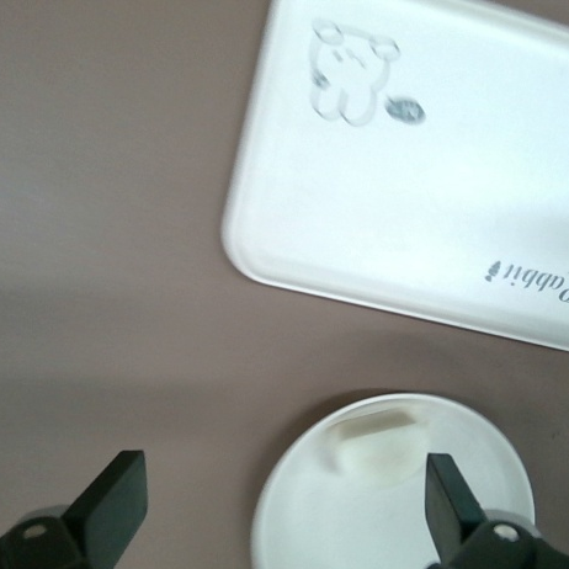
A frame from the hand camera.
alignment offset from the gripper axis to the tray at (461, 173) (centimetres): 11.3 to the right; 13.7 up
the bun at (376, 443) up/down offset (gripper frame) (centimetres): 5.4 down
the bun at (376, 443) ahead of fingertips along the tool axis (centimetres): 16.9
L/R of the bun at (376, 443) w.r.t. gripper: right
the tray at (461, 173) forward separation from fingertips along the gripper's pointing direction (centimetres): 18.6
